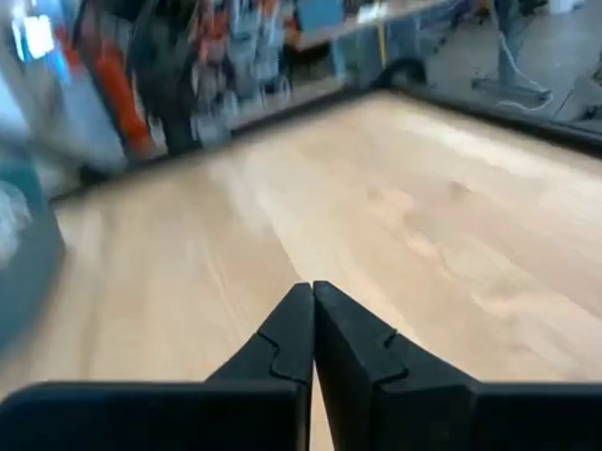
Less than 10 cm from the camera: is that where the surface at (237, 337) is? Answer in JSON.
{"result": false}
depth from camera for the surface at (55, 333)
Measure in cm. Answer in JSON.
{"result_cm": 37.8}
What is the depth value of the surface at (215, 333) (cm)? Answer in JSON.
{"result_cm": 32.2}
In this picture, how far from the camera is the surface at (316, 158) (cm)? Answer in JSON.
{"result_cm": 58.2}
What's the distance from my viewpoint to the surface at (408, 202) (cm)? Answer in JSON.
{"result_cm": 41.9}
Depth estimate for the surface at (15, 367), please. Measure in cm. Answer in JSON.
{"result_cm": 34.7}
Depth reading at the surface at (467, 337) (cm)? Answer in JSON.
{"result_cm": 26.2}
